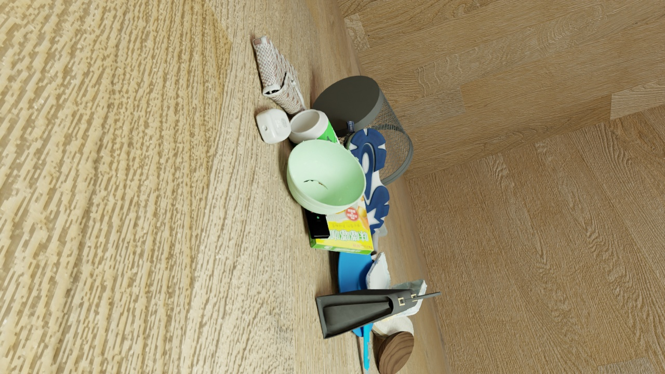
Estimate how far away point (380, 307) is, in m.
0.827
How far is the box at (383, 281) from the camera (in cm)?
111.0
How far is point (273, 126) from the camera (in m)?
0.835
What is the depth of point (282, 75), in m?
0.946
